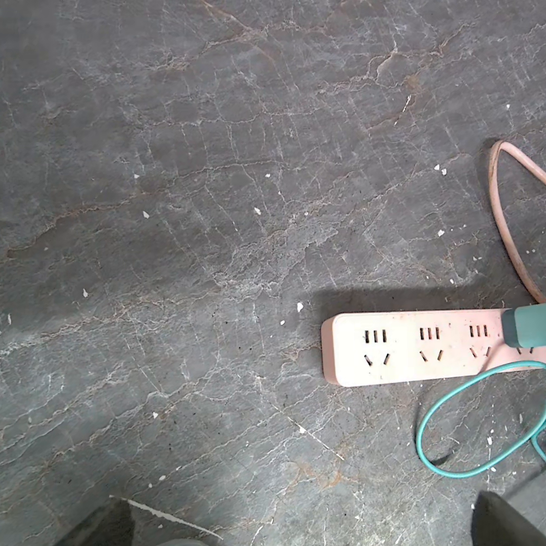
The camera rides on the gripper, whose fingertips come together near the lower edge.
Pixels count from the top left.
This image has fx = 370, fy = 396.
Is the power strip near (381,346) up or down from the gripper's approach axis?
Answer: down
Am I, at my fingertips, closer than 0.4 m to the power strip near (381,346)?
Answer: yep
